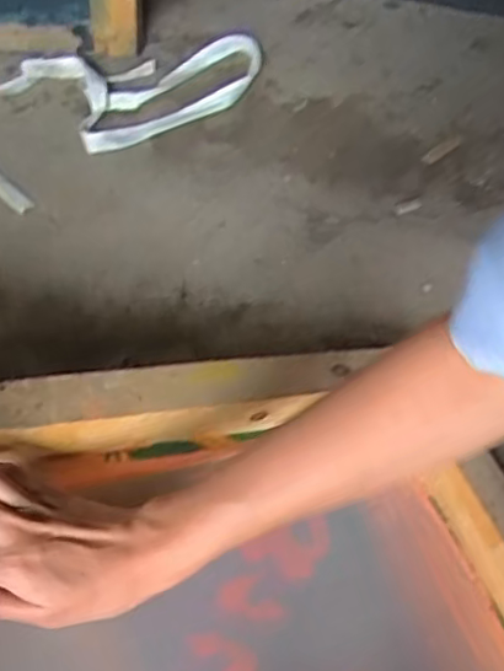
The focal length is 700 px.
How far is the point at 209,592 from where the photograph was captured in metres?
0.406

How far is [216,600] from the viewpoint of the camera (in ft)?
1.331

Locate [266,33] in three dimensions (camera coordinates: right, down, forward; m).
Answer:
(0.012, -0.355, 0.928)

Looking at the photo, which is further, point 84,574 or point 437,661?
point 437,661

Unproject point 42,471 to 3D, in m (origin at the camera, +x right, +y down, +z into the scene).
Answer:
(-0.130, 0.084, 0.418)

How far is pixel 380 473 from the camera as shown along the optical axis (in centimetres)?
35.7

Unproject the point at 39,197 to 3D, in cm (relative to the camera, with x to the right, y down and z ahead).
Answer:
(-21.9, -13.9, 73.9)

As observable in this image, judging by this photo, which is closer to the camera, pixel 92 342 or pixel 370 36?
pixel 92 342

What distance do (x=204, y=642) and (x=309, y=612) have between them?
0.076 meters

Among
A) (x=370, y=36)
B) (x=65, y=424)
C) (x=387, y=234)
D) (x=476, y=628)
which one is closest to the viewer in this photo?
(x=65, y=424)

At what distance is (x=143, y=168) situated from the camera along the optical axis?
2.555 feet

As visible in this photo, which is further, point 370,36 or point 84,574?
point 370,36

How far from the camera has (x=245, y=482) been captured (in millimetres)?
365

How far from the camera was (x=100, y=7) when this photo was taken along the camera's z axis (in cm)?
84.5

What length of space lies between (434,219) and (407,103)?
0.180 meters

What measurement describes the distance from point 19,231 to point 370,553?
1.531 feet

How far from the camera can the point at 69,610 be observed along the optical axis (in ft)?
1.130

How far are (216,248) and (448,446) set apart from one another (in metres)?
0.396

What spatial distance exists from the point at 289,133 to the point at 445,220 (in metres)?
0.197

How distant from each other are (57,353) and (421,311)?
12.90 inches

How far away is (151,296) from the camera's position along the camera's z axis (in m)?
0.658

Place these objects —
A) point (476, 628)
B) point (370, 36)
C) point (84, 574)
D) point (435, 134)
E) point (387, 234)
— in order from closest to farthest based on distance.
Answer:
point (84, 574) < point (476, 628) < point (387, 234) < point (435, 134) < point (370, 36)

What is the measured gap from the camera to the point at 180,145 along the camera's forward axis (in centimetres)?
80.4
